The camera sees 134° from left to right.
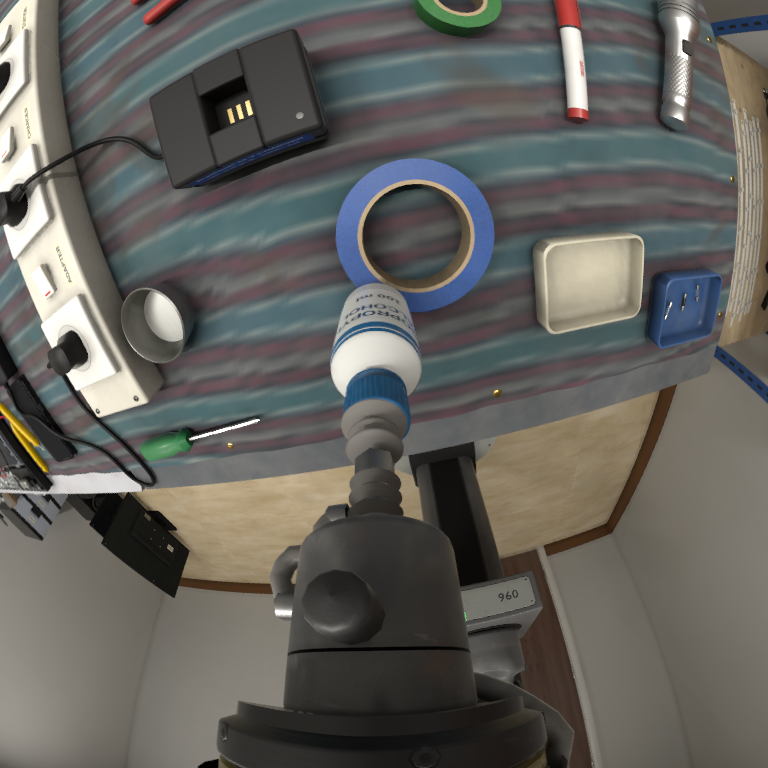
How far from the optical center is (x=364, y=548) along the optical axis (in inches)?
2.37

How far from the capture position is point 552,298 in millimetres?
258

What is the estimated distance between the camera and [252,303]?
258 millimetres

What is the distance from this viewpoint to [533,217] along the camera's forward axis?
0.22m

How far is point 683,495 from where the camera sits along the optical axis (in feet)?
3.85

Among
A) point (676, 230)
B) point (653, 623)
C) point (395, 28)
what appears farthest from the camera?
point (653, 623)

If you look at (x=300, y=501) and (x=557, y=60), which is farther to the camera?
(x=300, y=501)

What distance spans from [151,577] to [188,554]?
447mm

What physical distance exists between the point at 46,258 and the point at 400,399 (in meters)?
0.34

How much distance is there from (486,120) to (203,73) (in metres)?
0.20

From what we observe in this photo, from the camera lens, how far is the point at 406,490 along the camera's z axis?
1.63 metres

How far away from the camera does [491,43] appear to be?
14.1cm

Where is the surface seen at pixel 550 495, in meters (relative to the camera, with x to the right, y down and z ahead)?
(1.016, 0.680, 1.750)

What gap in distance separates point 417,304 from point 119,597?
11.234 feet

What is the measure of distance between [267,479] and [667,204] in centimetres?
175.2

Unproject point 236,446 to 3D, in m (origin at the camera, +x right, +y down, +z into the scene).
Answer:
(-0.170, 0.072, 0.348)

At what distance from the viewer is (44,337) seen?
0.25 m

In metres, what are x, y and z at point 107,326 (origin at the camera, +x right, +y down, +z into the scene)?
(-0.248, -0.052, 0.219)

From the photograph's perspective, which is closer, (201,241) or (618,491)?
(201,241)

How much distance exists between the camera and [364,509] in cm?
8.5

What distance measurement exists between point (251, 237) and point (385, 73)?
0.16 metres

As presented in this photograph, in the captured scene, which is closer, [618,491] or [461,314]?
[461,314]

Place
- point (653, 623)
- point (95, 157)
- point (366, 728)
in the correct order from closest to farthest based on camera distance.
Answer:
point (366, 728)
point (95, 157)
point (653, 623)
